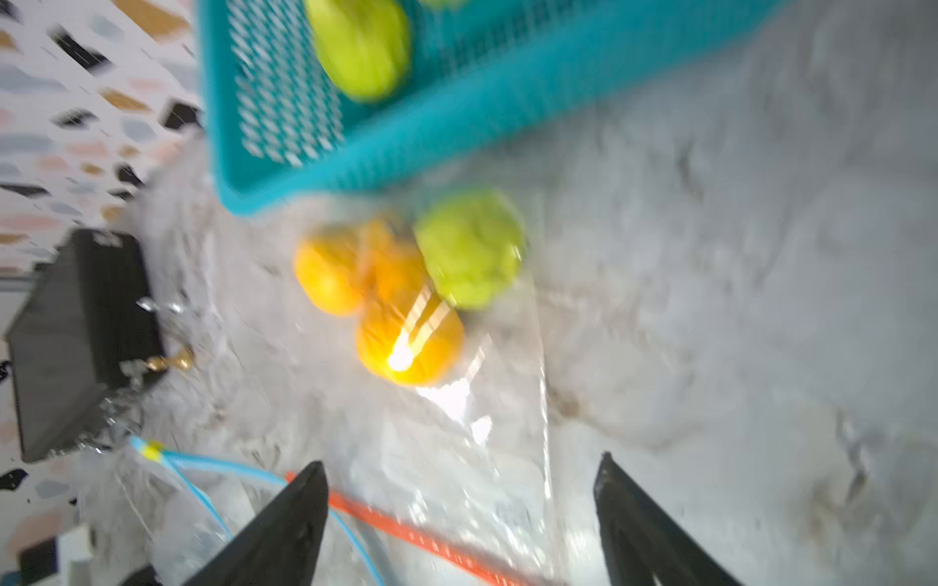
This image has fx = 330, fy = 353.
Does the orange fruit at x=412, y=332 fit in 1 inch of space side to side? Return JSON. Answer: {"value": false}
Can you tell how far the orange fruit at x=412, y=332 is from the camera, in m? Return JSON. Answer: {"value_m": 0.207}
